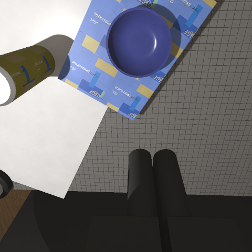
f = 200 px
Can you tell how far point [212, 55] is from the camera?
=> approximately 0.329 meters
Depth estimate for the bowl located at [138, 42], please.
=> approximately 0.292 meters
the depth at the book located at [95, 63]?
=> approximately 0.315 meters
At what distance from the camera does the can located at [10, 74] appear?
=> approximately 0.232 meters
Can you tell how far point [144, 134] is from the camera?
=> approximately 0.410 meters
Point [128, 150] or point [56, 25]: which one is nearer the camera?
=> point [56, 25]
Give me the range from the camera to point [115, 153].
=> approximately 0.437 meters
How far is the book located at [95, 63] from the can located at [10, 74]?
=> approximately 0.123 meters
